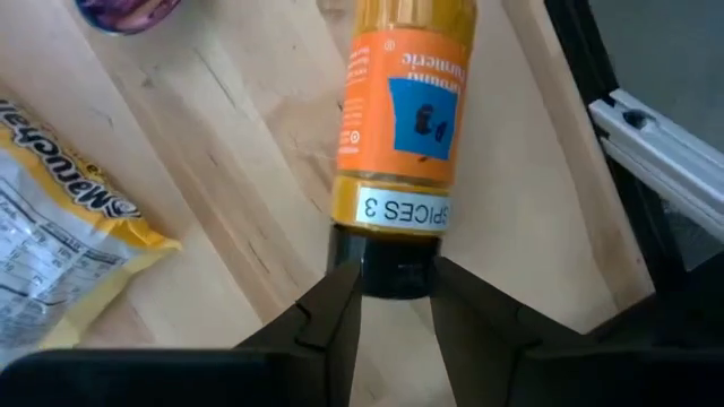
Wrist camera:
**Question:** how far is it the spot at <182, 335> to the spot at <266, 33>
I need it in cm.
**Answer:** 13.7 cm

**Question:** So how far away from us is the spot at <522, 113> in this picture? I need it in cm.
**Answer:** 17.5 cm

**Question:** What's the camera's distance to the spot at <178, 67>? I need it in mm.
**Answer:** 150 mm

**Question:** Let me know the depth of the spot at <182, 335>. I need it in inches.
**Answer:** 6.4 in

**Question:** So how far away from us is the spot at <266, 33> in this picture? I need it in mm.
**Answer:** 154 mm

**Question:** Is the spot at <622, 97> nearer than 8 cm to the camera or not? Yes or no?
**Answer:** No

